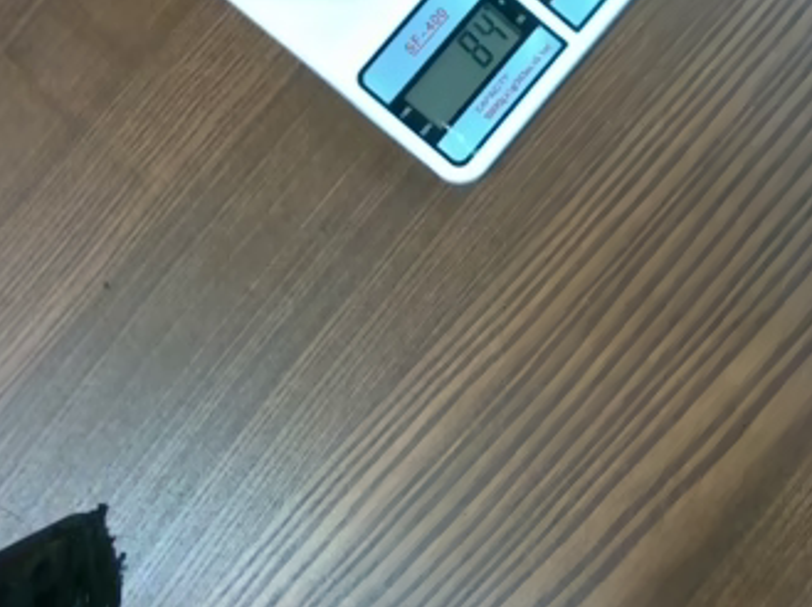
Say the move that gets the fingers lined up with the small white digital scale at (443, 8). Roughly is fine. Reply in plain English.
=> The move is 26 mm to the left and 29 mm up.
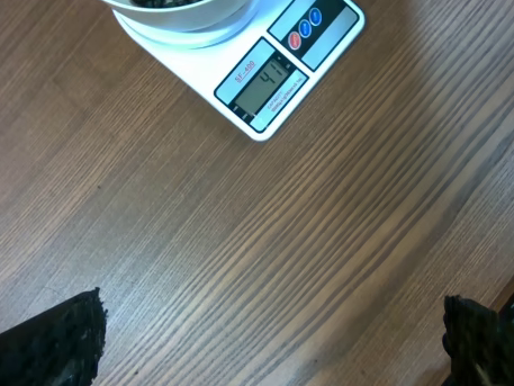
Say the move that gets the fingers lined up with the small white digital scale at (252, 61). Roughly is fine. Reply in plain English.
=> The move is 26 mm to the left and 28 mm up.
